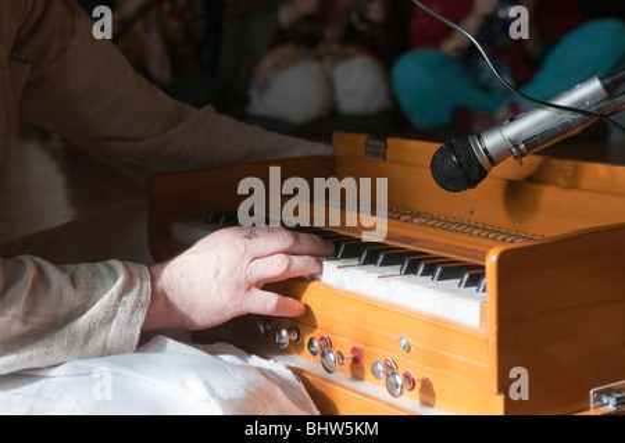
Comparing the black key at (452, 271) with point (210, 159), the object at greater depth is point (210, 159).
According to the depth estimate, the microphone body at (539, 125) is 1.3 meters from the camera.
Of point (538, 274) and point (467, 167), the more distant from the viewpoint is point (467, 167).
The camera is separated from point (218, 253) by 1.3 meters.
